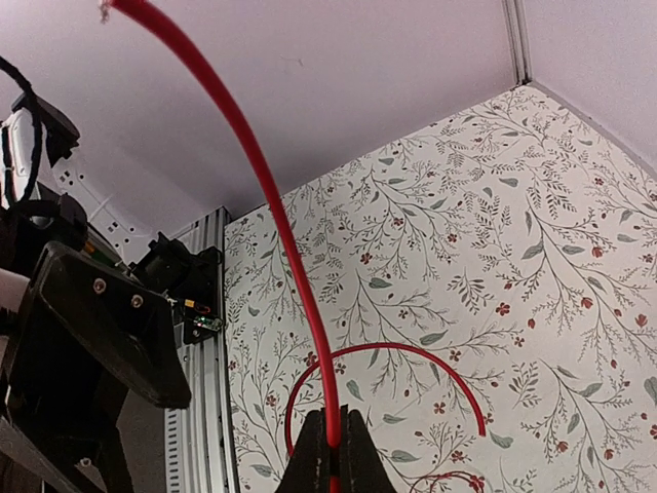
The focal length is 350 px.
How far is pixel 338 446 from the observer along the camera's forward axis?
0.258 ft

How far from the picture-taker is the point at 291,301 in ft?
1.680

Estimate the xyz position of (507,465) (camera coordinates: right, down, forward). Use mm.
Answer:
(177, 220, 269)

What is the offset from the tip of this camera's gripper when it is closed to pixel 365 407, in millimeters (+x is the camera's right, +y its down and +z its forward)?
(40, 135, 278)

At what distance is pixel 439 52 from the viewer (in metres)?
0.589

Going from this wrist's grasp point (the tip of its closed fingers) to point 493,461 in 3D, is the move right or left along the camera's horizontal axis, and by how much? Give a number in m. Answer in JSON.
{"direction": "right", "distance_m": 0.162}

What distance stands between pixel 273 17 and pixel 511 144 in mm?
451

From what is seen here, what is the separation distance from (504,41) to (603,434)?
27.91 inches

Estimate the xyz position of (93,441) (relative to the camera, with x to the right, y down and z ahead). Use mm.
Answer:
(-114, 95, 124)

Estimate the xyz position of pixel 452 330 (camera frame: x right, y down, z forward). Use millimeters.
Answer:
(144, 101, 386)

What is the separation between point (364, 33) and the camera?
54.4 cm

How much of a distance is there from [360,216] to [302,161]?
0.223 meters

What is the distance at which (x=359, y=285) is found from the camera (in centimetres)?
48.0

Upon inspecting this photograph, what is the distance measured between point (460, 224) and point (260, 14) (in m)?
0.463

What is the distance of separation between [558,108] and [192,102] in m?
0.675

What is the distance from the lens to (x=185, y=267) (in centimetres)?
51.4

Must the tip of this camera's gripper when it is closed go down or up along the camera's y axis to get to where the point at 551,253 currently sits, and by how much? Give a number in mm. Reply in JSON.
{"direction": "up", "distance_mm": 41}

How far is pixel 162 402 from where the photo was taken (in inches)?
3.75

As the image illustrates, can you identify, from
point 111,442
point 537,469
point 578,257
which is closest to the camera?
point 111,442

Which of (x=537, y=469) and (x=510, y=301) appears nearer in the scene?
(x=537, y=469)

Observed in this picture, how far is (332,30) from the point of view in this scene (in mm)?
531

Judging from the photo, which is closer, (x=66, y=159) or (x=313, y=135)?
(x=66, y=159)

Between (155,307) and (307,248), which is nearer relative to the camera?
(155,307)

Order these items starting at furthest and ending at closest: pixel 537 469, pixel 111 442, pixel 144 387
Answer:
1. pixel 537 469
2. pixel 111 442
3. pixel 144 387

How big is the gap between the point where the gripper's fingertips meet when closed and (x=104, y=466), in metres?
0.119

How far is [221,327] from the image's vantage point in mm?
532

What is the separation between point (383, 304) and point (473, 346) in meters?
0.131
